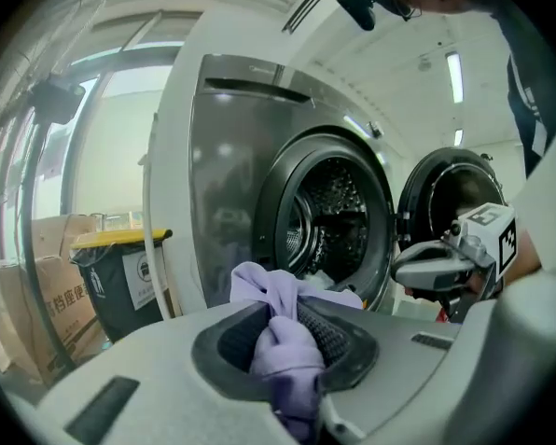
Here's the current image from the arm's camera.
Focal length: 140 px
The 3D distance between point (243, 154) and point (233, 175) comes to 31 mm.
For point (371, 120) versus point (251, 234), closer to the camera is point (251, 234).
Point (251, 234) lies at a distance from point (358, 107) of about 439 mm.
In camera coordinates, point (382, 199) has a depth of 365 mm.
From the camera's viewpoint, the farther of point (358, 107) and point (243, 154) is point (358, 107).
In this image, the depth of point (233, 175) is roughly 157 mm.
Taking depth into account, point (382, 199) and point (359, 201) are 110 mm apart.
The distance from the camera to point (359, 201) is 473 mm.
